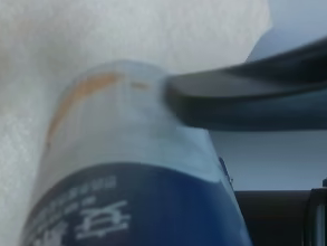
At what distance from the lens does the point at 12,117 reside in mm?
381

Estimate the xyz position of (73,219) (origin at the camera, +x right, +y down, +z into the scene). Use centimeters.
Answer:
(-1.5, 1.6, 11.0)

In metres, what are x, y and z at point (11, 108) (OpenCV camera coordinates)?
(-0.086, -0.009, 0.380)

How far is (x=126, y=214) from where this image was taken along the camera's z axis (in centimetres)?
10.8

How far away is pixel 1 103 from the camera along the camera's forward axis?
37.3 cm

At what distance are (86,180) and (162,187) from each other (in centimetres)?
1.4

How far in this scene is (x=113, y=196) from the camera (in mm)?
114

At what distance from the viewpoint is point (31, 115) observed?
0.395m

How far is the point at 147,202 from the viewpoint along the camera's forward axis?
0.112 meters

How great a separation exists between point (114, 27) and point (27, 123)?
0.364ft

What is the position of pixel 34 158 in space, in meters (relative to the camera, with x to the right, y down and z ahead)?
(-0.077, 0.021, 0.399)

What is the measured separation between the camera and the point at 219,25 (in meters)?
0.623

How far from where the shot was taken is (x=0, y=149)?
1.225 feet

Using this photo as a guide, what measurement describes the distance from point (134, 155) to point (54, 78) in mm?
292

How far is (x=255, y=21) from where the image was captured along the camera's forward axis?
699 mm
